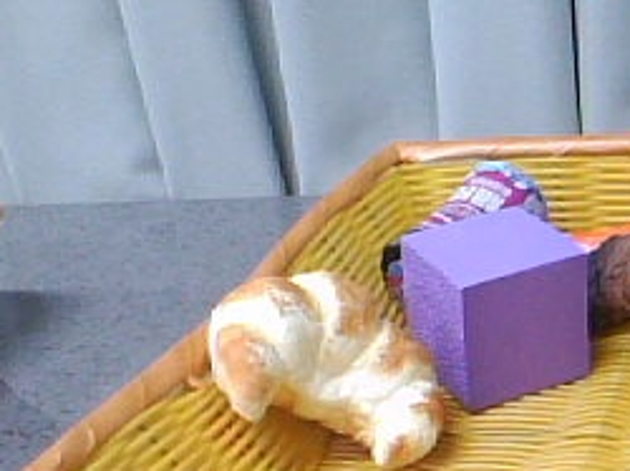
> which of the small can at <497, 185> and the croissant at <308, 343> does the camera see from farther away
The small can.
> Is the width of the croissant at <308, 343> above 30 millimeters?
Yes.
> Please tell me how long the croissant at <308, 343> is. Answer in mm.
93 millimeters.
